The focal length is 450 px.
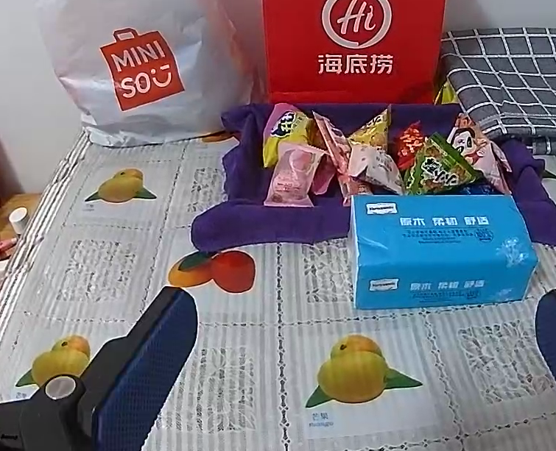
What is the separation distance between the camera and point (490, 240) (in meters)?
0.34

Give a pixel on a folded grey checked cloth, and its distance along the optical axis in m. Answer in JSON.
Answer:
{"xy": [544, 84], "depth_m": 0.541}

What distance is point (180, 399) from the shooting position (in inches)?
12.57

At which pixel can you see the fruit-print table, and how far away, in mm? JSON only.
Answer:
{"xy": [375, 393], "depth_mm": 312}

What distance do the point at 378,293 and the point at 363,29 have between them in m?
0.32

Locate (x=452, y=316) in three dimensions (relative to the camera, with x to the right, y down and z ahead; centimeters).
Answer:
(14.4, 8.0, 35.7)

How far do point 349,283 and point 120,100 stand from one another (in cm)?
35.4

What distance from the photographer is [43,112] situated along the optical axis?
2.337 feet

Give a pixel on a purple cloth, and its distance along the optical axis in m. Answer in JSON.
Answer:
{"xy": [257, 221], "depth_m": 0.424}

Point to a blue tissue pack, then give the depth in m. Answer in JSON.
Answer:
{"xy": [441, 257], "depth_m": 0.334}

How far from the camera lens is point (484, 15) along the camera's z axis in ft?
1.95

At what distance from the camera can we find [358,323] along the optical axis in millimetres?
363

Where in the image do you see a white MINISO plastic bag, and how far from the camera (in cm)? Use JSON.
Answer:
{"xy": [132, 33], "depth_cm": 46.5}

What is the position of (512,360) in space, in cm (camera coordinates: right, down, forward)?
(18.0, 11.4, 31.5)

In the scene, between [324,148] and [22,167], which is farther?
[22,167]

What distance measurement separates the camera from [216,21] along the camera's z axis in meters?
0.49

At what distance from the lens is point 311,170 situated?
45.5cm

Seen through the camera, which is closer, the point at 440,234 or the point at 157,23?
the point at 440,234

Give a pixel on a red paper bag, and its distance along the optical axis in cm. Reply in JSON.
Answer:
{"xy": [356, 11], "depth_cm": 48.0}

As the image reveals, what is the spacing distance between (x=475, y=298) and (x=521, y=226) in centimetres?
7.4

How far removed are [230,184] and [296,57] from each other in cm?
19.2

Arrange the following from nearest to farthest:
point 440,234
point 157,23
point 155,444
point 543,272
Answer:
point 155,444
point 440,234
point 543,272
point 157,23

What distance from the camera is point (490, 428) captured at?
276 mm
